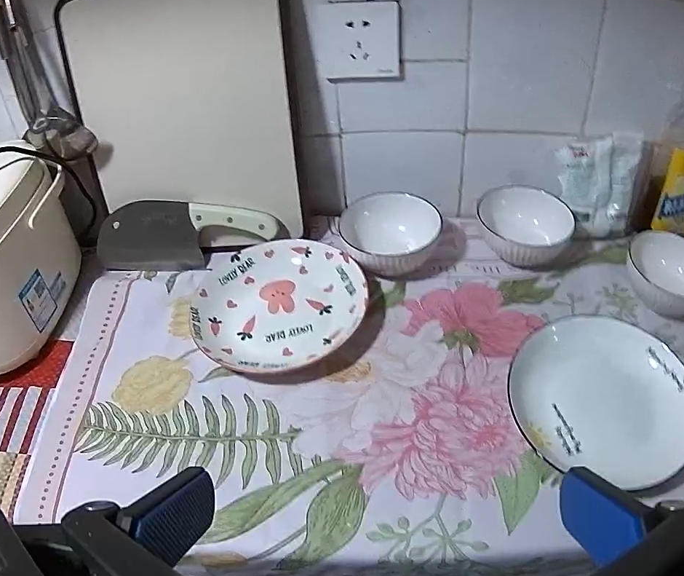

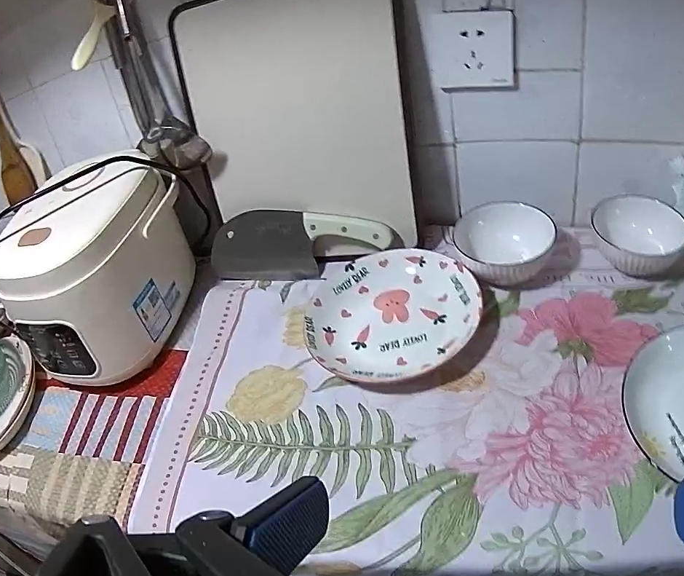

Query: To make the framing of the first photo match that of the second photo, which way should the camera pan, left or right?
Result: Left
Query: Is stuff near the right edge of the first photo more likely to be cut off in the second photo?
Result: Yes
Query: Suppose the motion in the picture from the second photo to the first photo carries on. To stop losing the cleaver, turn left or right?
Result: Left
